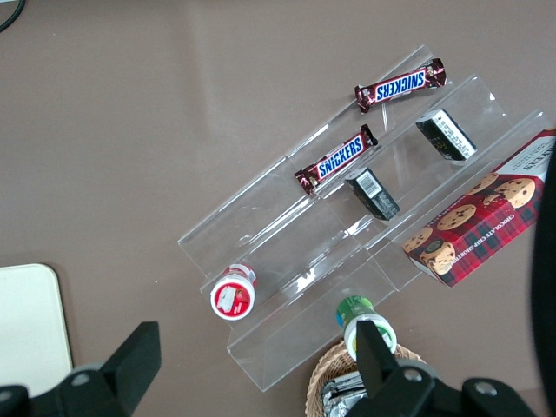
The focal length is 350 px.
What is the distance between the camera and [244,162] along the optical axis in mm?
582

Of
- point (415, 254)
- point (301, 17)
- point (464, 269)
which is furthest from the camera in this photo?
point (301, 17)

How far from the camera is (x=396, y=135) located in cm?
52.8

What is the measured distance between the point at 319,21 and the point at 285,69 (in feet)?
0.31

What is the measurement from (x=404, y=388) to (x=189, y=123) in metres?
0.55

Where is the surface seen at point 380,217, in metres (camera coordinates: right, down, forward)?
(0.130, 0.016, 0.460)

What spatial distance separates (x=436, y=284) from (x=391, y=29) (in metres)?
0.43

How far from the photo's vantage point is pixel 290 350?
51.2 cm

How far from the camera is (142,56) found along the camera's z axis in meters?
0.56

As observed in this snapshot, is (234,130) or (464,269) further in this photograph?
(234,130)

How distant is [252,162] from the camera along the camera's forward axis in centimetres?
58.3

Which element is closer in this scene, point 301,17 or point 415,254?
point 415,254

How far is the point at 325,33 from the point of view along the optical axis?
1.867ft

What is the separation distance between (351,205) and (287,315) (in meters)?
0.21

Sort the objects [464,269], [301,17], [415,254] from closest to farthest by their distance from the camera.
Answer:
[464,269] → [415,254] → [301,17]

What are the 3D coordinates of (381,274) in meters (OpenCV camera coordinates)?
(0.136, 0.094, 0.475)

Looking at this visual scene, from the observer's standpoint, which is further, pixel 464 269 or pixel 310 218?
pixel 310 218

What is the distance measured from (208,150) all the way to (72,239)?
0.898 ft

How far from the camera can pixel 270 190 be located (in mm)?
584

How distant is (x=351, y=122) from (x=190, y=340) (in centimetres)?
46.5

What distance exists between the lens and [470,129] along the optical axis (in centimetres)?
53.7

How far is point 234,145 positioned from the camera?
58.0 cm

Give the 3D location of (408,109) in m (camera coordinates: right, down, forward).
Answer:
(0.208, -0.159, 0.573)
